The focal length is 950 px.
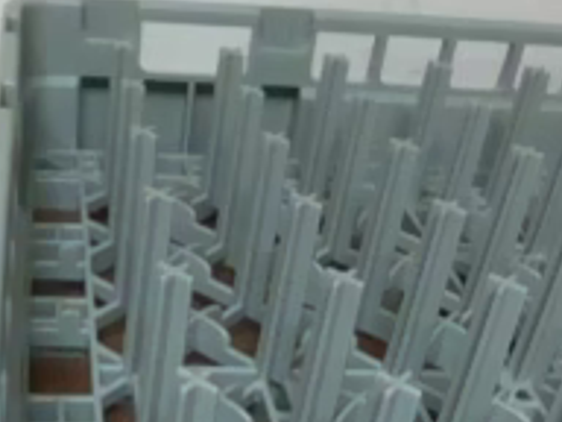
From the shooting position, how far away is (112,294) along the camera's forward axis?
1.343 ft

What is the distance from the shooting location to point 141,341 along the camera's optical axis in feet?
1.136

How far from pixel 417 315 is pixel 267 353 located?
5.9 centimetres

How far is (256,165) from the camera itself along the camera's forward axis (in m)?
0.441

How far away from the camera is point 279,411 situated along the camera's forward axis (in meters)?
0.357

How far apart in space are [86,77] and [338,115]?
0.136 m

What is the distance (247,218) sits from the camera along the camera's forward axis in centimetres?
44.8

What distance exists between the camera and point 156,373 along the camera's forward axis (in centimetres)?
30.5

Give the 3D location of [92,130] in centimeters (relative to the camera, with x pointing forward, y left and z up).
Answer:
(52.3, 10.5, 4.4)

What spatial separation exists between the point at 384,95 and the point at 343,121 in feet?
0.089

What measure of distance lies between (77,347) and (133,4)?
0.208 metres

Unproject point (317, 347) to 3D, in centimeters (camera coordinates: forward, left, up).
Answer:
(30.7, -1.1, -4.4)

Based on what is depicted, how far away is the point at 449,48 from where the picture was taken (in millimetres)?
540

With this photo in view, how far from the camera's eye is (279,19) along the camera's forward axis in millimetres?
520

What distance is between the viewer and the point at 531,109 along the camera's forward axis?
534mm

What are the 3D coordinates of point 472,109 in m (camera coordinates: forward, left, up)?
(0.530, -0.098, 0.051)
